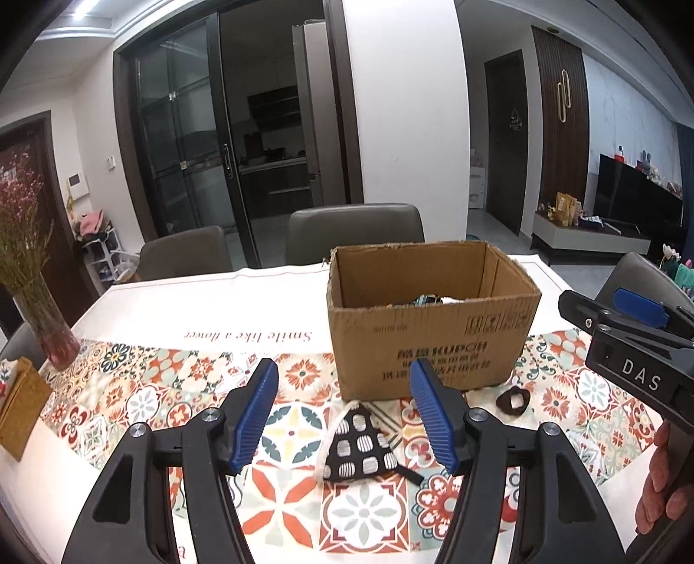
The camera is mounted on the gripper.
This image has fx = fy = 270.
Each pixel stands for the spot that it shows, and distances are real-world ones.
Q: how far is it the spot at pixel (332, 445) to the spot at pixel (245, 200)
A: Roughly 1614 millimeters
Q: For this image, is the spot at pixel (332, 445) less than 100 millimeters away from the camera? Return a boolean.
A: False
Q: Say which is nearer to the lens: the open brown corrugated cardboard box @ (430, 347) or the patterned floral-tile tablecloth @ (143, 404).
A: The open brown corrugated cardboard box
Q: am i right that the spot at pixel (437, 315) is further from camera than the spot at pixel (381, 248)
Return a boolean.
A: False
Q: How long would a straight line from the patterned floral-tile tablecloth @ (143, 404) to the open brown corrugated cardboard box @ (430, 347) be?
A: Roughly 450 millimeters
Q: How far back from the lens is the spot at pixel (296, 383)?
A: Roughly 364 millimeters
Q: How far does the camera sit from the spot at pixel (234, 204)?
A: Roughly 1478 millimeters
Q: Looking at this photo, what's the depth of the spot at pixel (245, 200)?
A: Roughly 1526 millimeters
